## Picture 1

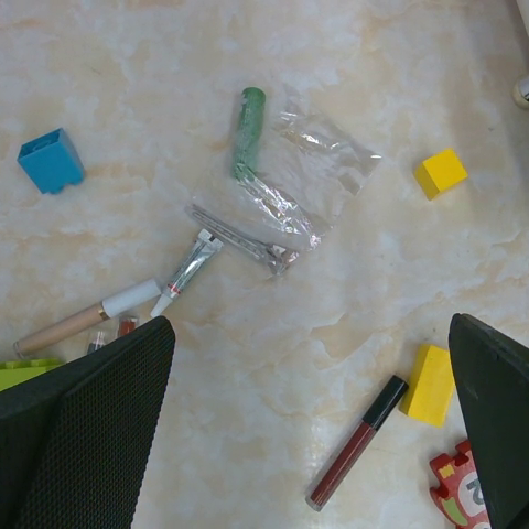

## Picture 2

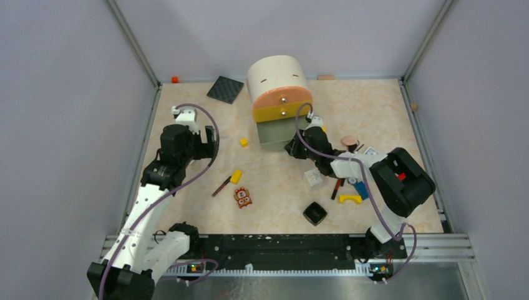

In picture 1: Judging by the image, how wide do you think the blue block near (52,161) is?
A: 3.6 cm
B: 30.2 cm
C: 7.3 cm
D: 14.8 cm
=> A
